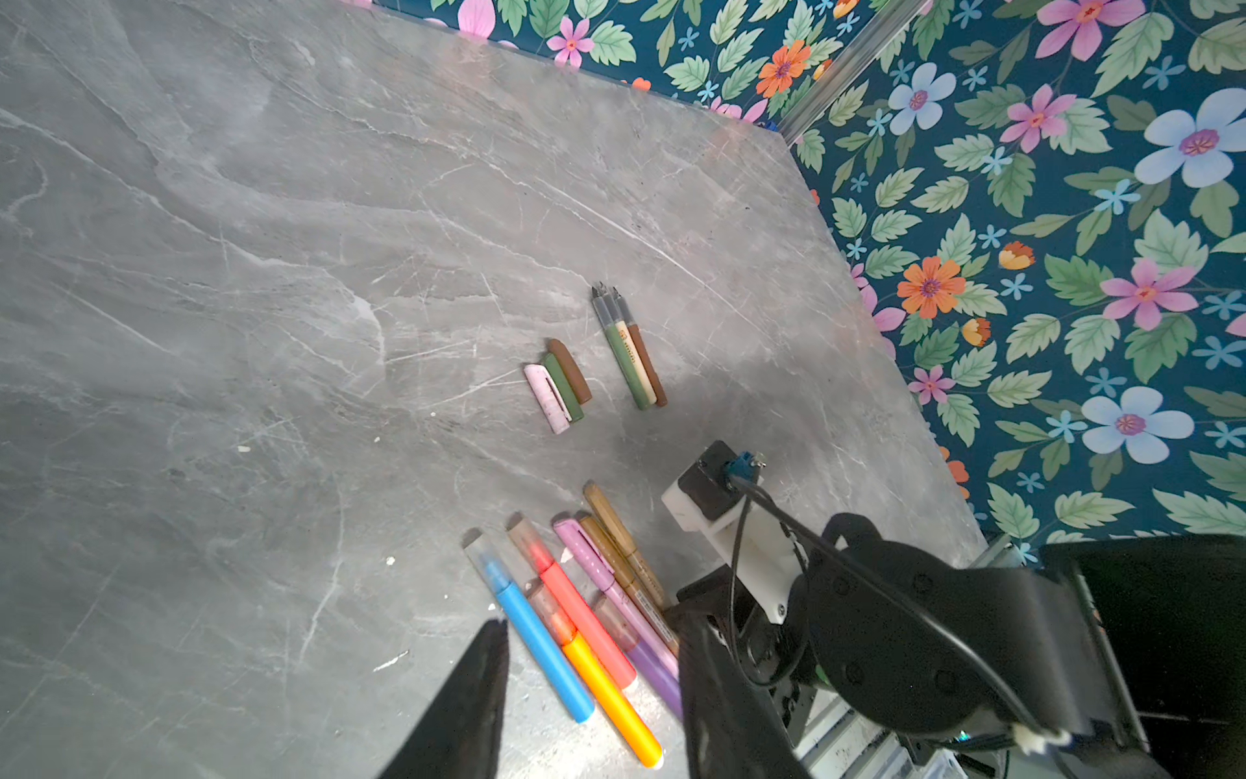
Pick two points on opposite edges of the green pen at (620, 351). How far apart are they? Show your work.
Physical size ≈ 12.2 cm
Endpoints: (595, 286), (643, 409)
Size in the image = √((643 − 595)² + (409 − 286)²) = 132 px
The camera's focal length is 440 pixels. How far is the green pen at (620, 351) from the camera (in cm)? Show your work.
Depth = focal length × physical size / size in the image = 440 × 12.2 / 132 = 40.7 cm
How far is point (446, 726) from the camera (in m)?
0.065
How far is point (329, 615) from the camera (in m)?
0.247
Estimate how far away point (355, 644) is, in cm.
24.8
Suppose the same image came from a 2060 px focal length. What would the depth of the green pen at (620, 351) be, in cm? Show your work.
Depth = focal length × physical size / size in the image = 2060 × 12.2 / 132 = 190.4 cm
